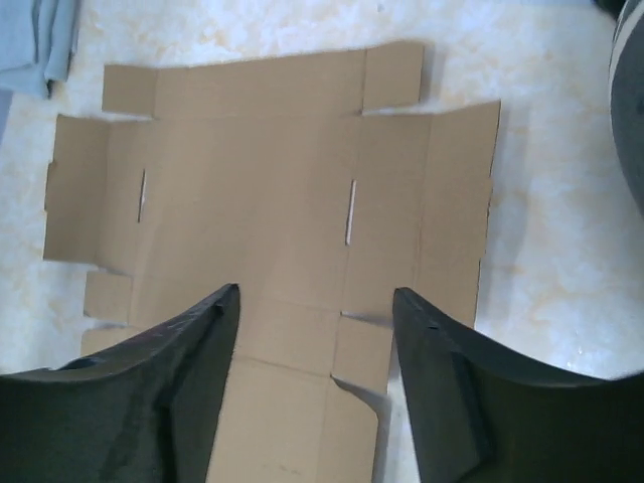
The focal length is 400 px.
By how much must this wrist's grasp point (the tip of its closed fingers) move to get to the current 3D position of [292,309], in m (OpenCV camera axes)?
(-0.024, 0.041, 0.227)

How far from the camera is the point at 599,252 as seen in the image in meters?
0.284

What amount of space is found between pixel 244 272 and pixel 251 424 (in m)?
0.150

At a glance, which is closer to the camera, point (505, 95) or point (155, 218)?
point (505, 95)

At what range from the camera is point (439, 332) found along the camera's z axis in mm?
98

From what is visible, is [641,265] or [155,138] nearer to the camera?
[641,265]

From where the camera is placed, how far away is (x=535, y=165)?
302mm

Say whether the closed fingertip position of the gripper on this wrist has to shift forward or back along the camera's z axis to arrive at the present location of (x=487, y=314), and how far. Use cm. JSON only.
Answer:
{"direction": "forward", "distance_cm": 16.2}

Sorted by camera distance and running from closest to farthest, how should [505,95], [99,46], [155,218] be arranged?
[505,95] < [155,218] < [99,46]

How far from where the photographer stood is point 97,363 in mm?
75

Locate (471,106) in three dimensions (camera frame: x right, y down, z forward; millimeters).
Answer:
(122, -113, 320)

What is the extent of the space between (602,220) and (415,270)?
140 mm

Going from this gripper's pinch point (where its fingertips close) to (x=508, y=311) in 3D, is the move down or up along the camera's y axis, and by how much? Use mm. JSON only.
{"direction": "down", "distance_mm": 32}

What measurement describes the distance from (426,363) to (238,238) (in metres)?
0.319

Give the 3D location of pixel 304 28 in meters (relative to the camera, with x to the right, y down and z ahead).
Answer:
(-0.017, -0.212, 0.384)

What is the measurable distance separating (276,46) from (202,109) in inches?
4.08

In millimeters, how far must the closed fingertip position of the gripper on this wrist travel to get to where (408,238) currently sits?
205

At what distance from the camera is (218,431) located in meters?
0.400

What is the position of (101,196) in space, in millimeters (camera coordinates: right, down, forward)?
(-273, -59, 483)

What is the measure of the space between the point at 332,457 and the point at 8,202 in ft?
1.837

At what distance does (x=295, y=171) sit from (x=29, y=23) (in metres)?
0.426

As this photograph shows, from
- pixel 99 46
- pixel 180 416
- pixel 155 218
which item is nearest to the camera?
pixel 180 416

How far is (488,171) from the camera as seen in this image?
308 millimetres

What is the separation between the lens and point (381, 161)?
349mm

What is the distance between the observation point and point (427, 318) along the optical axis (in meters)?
0.109

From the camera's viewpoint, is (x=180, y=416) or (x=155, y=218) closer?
(x=180, y=416)

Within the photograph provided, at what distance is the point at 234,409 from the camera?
394 mm
